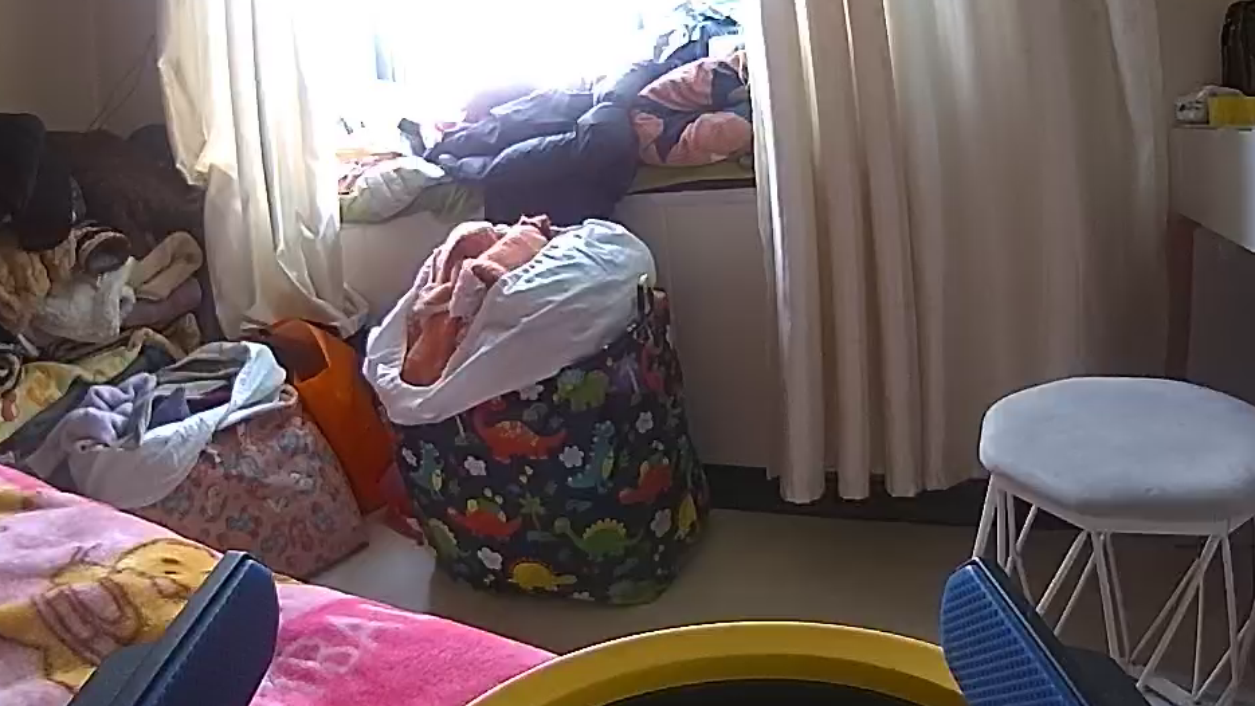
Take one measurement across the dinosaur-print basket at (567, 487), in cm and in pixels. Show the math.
Actual span ≈ 48.9 cm
Edge pixels: (410, 492), (689, 435)
Apparent span = sqrt((689 - 410)^2 + (492 - 435)^2) = 285 px
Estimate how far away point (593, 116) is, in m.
1.524
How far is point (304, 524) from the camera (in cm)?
150.2
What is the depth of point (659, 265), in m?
1.537
